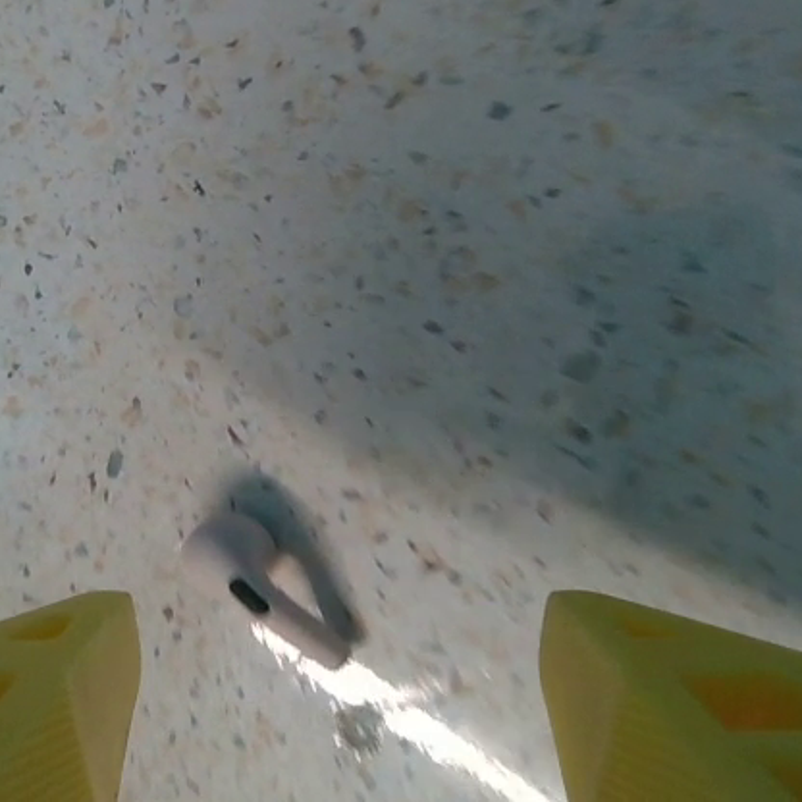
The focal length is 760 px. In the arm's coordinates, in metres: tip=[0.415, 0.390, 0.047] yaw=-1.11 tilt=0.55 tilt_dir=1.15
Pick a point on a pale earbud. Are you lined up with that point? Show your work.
Pale earbud: at (232, 550)
Going straight down, the gripper lands at: (406, 553)
Error right in the image ≈ -0.025 m
Error up in the image ≈ 0.000 m
Image right, in the arm's axes = (cos(yaw), sin(yaw)) = (cos(-1.11), sin(-1.11)) = (0.445, -0.896)
Image up, in the arm's axes = (-sin(yaw), cos(yaw)) = (0.896, 0.445)
Move = error right × image right + error up × image up = -0.025 × (0.445, -0.896) + 0.000 × (0.896, 0.445) = (-0.011, 0.022) m
New position = tip + move = (0.415, 0.390) + (-0.011, 0.022) = (0.404, 0.412) m
Length of the move = √((-0.011)² + 0.022²) = 0.025 m
Lined up (within 0.02 m)? 0.025 ≥ 0.02, so no
